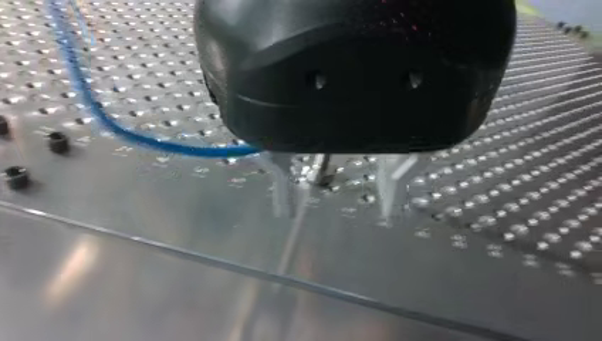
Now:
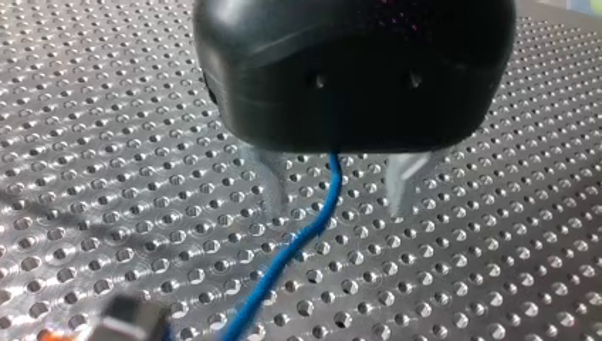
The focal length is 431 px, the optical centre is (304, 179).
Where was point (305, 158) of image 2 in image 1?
hidden
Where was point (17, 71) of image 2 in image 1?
out of view
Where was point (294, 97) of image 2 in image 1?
on the gripper
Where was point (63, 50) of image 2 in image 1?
out of view
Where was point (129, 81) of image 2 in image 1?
out of view
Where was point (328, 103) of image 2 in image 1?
on the gripper
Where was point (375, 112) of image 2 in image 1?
on the gripper
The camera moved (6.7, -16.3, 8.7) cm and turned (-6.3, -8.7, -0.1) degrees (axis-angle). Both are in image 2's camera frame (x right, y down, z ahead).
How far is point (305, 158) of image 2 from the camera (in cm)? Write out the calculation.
Match in image 1: hidden, so can't triangulate
Depth ≈ 30.4 cm
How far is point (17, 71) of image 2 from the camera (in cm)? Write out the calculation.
Match in image 1: out of view, so can't triangulate
Depth ≈ 33.0 cm
